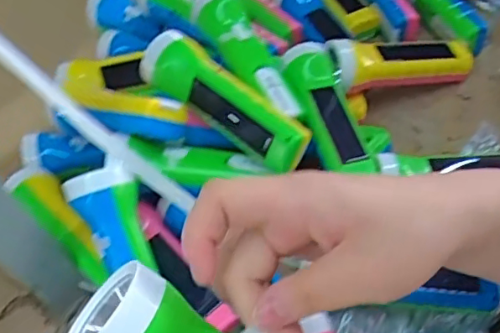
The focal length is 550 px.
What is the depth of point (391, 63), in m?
0.560
